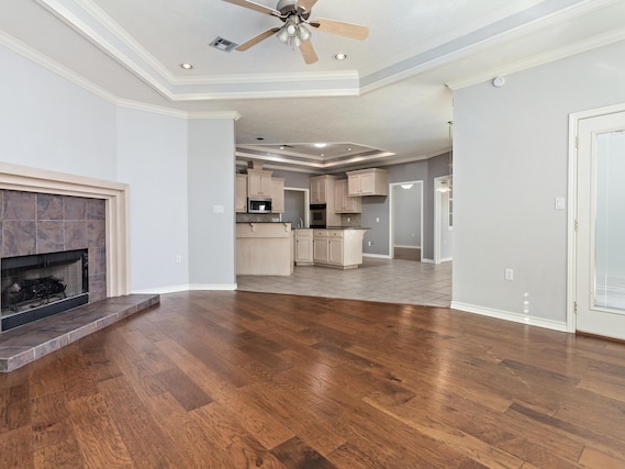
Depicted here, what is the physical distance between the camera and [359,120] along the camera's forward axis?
16.7 ft

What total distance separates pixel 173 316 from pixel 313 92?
314 cm

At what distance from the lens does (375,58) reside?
11.8 feet

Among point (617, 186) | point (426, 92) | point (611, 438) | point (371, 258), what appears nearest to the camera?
point (611, 438)

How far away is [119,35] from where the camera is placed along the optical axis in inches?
121

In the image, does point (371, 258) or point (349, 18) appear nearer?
point (349, 18)

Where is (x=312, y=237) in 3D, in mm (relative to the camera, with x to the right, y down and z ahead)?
(1, 79, 7836)

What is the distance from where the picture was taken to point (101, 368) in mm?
2251

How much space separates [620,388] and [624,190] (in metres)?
1.73

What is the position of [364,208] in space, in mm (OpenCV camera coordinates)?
(1575, -807, 9717)

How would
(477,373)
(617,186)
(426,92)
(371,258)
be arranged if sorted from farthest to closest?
(371,258) → (426,92) → (617,186) → (477,373)

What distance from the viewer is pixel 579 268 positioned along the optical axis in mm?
2976

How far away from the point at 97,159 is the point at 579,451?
4892mm

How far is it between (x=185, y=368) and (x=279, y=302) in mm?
1963

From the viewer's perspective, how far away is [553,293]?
3112mm

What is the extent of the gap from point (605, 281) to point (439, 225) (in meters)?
5.28

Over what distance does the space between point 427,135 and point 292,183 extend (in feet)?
15.2

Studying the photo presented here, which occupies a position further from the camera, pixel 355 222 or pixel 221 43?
pixel 355 222

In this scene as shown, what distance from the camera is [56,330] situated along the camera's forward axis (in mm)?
2788

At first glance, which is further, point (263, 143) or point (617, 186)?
point (263, 143)

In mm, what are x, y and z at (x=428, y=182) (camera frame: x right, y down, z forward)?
(2990, -1328, 8197)

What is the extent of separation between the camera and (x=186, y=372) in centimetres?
217

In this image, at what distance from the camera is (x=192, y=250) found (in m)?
4.85
